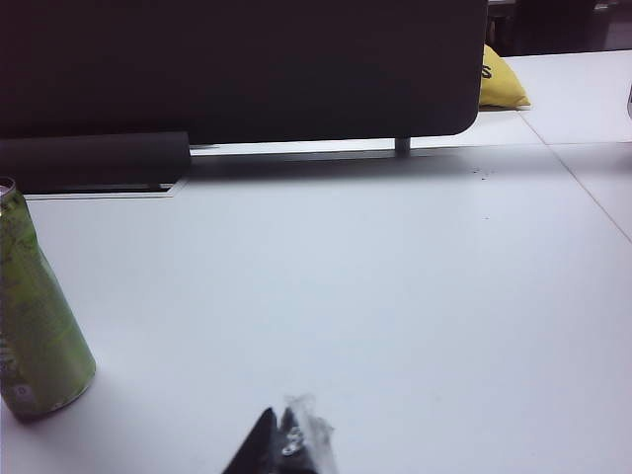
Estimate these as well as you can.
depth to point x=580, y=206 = 485 mm.
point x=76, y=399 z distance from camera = 301 mm.
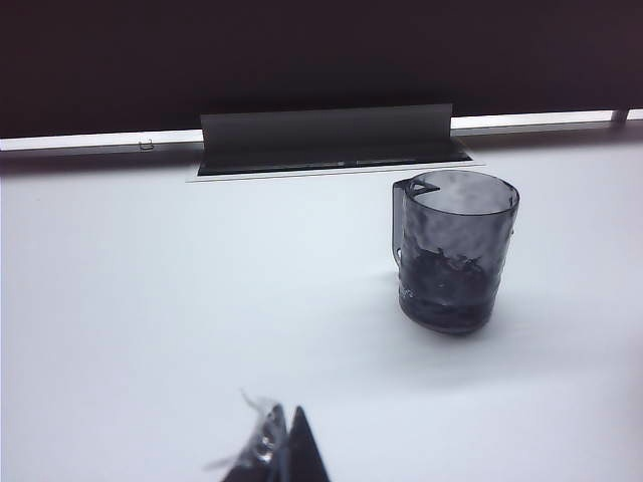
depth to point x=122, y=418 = 273 mm.
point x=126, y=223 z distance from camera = 482 mm.
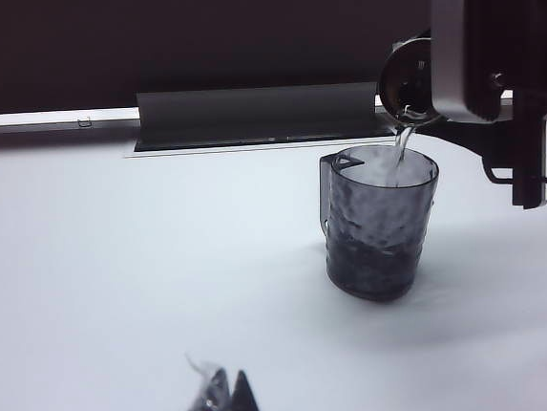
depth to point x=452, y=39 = 200 mm.
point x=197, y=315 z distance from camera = 319 mm.
